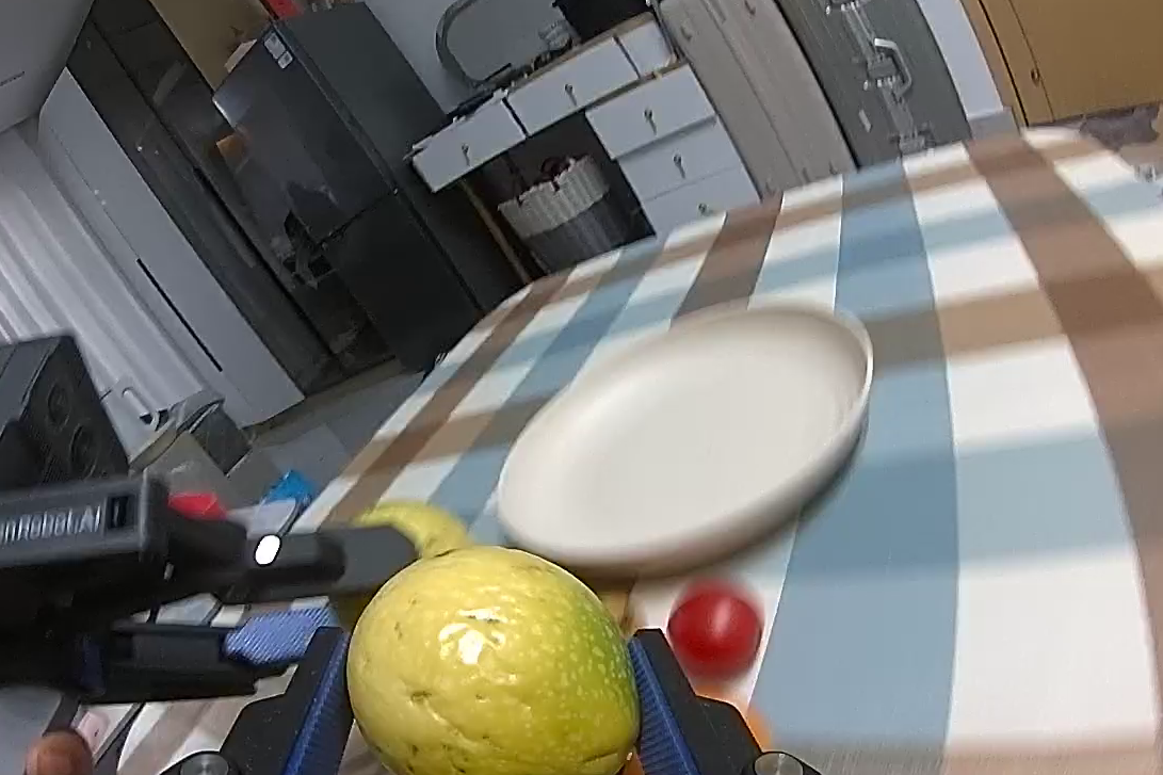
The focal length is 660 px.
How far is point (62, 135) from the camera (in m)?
2.62
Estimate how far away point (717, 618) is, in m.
0.19
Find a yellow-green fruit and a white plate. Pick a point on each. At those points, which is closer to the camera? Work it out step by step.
Yellow-green fruit: at (490, 687), depth ~ 9.8 cm
White plate: at (693, 441), depth ~ 31.4 cm
Comparison: 9.8 < 31.4
Closer: yellow-green fruit
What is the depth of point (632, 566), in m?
0.24
